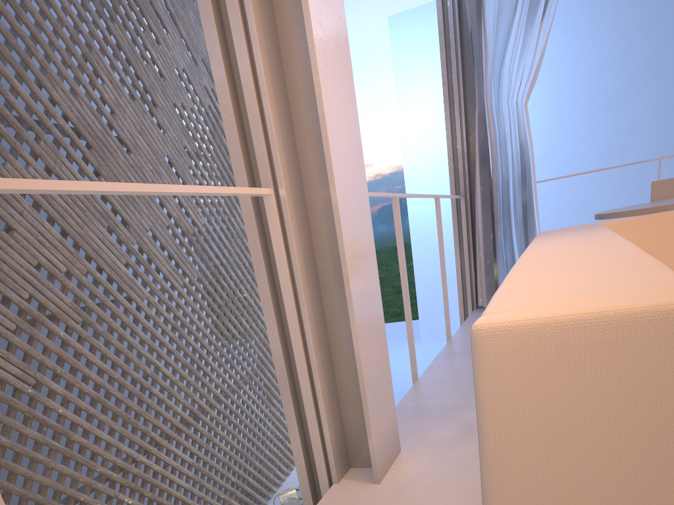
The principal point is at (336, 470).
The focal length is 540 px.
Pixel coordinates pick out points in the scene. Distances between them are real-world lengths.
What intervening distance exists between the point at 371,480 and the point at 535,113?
324 inches

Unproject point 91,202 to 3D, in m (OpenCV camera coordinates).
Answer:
(-1.15, -1.25, 2.53)

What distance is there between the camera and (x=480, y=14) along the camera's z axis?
199cm

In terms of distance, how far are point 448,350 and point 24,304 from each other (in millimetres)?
1662

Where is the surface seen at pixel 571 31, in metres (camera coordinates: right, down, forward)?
(2.90, -5.43, 6.70)

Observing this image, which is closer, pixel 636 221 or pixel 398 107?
pixel 636 221

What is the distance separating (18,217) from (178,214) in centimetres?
126

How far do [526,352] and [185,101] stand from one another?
12.9 feet

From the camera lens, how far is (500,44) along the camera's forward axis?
210 cm

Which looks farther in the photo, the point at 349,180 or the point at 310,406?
the point at 310,406

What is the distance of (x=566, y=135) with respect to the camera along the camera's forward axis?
715cm

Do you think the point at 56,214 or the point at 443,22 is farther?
the point at 56,214

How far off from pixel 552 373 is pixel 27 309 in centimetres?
238

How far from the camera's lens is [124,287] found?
2.73 meters

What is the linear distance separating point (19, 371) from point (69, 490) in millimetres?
524

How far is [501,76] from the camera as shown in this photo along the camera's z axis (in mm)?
2154

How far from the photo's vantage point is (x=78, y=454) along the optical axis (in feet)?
7.82

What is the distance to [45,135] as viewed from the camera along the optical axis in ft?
7.48

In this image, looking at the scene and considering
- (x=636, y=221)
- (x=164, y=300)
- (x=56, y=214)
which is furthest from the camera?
(x=164, y=300)

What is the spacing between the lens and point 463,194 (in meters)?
2.35

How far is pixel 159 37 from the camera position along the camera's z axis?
3136mm

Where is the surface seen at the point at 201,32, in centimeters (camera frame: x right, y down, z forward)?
(-90, -291, 360)

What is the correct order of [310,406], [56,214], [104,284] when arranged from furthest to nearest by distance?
[104,284]
[56,214]
[310,406]
